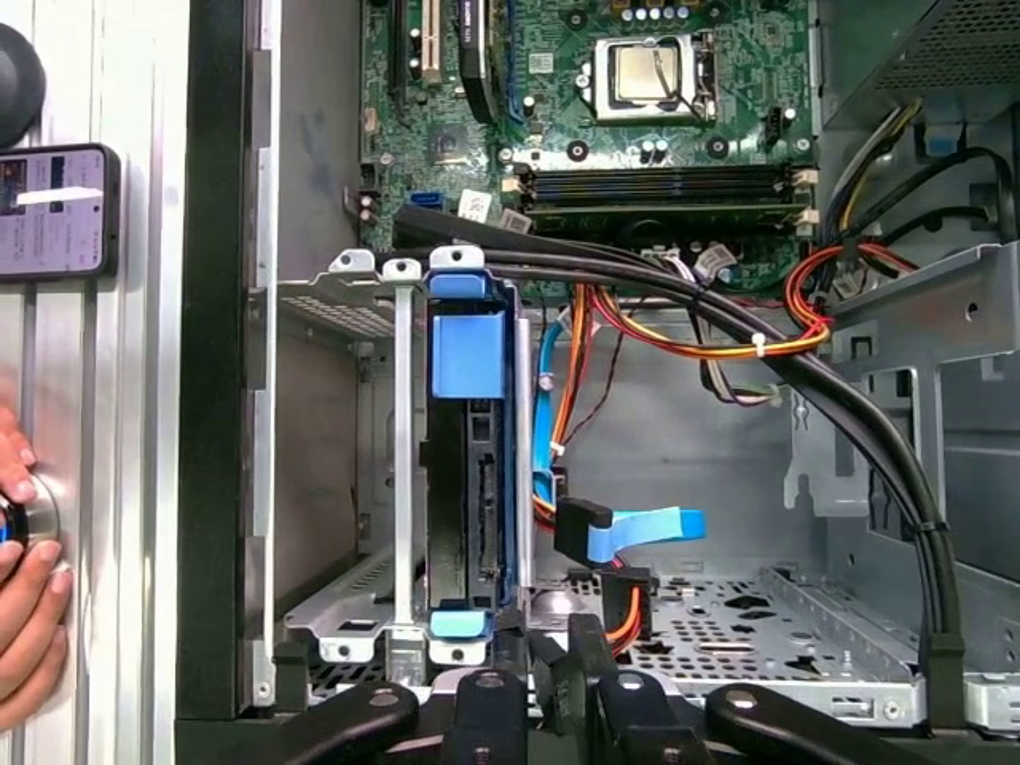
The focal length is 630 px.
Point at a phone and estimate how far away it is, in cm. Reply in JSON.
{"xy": [58, 190], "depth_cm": 36.9}
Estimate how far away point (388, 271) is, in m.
0.201
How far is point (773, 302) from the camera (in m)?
0.339
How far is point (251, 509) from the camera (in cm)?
19.0
